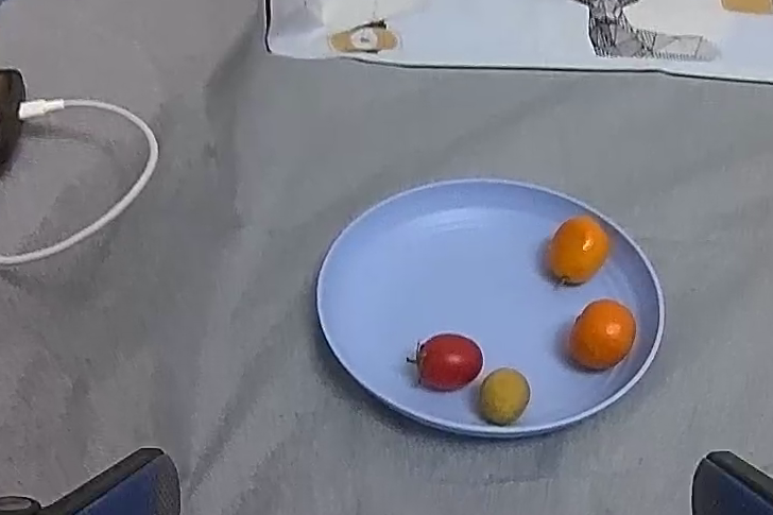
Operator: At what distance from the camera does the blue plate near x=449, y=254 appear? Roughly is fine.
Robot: about 49 cm
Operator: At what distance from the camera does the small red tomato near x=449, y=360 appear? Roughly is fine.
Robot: about 41 cm
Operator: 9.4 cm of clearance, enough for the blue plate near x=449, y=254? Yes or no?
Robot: no
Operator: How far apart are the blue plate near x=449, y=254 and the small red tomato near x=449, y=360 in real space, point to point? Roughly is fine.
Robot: about 10 cm
